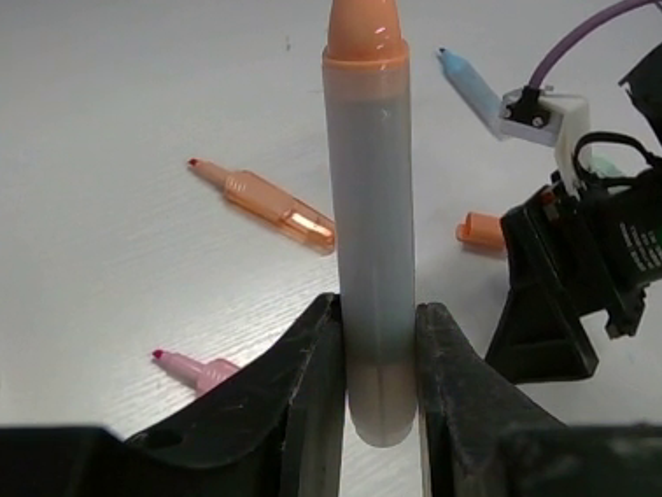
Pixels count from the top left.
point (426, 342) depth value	11.3 cm
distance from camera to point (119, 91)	51.6 cm
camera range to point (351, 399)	9.9 cm
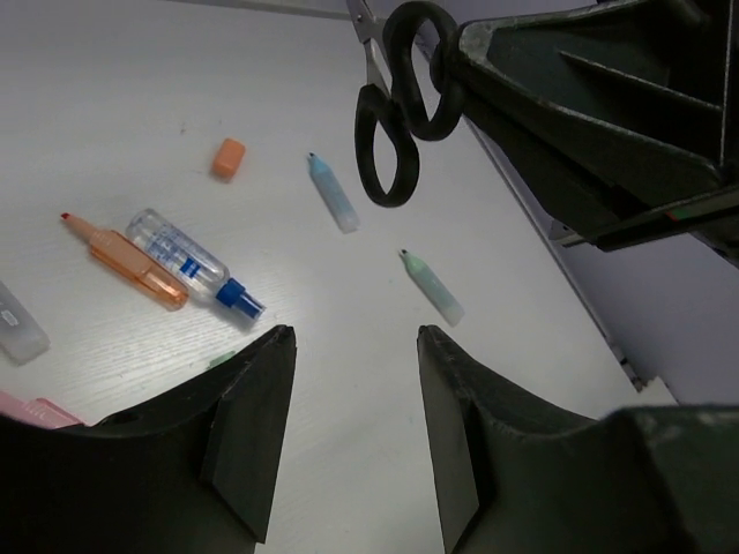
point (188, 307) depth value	38.4 cm
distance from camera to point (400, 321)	48.7 cm
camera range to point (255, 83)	53.9 cm
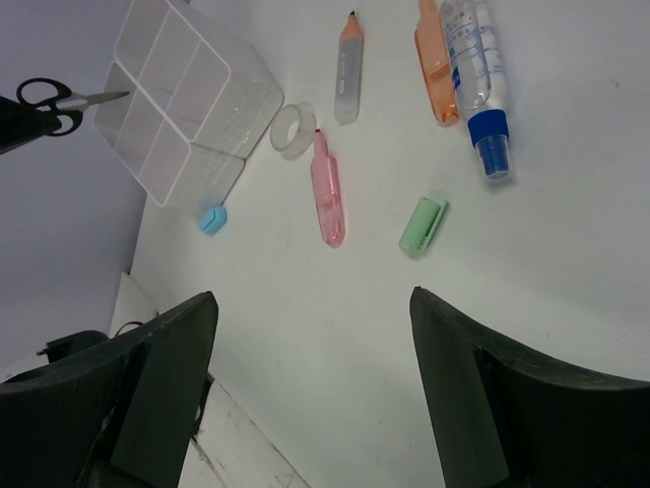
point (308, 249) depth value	38.3 cm
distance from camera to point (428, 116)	30.2 cm
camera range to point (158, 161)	47.4 cm
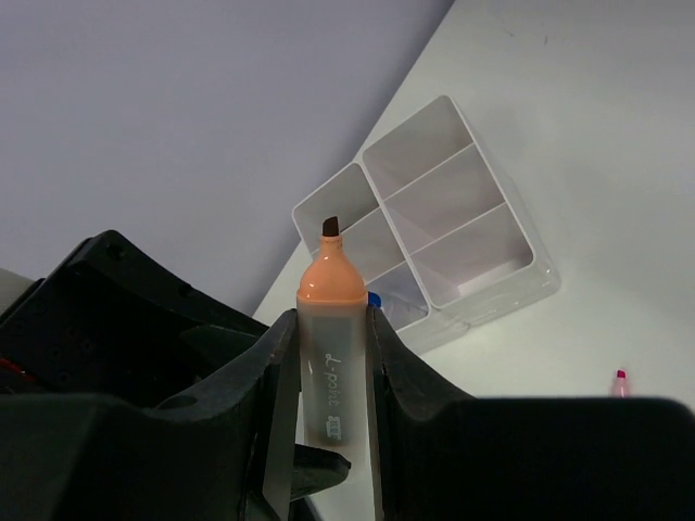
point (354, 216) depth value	45.4 cm
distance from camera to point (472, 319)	39.2 cm
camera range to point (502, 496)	3.0 cm
